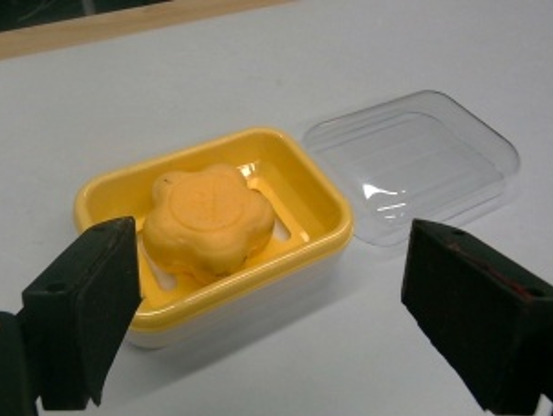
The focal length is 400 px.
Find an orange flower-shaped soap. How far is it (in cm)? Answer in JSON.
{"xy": [209, 220], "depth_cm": 18.3}
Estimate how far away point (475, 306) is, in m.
0.07
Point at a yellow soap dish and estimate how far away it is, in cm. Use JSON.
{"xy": [303, 187], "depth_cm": 22.8}
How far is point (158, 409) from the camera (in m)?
0.18
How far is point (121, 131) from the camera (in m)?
0.29
